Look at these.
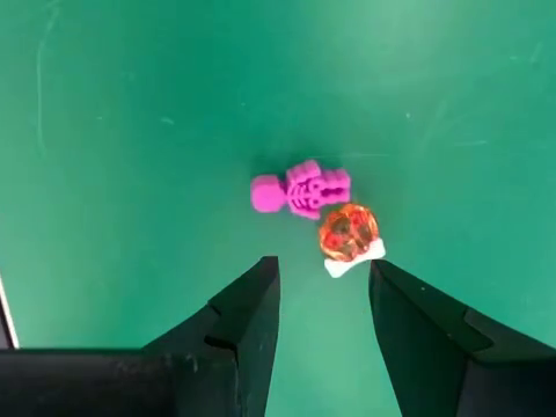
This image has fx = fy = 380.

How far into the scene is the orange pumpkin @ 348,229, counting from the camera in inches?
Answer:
4.9 in
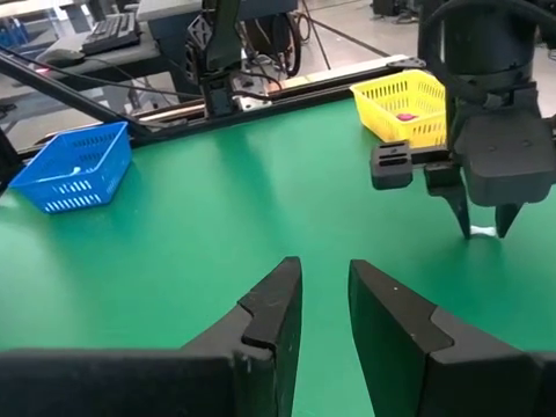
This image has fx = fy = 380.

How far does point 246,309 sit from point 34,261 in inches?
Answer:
17.7 in
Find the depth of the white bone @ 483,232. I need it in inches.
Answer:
13.4 in
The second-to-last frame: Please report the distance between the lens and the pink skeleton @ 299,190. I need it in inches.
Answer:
4.9 in
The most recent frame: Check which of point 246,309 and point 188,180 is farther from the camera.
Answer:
point 188,180
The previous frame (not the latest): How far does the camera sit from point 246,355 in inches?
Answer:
2.5 in
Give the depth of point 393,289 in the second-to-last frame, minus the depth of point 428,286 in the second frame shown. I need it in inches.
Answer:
-8.6 in
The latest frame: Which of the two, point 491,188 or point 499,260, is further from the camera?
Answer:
point 499,260
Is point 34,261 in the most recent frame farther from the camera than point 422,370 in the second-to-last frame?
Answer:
yes
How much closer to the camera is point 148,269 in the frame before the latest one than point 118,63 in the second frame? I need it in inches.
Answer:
32.1 in
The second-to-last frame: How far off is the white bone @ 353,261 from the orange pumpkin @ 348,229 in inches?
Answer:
0.4 in
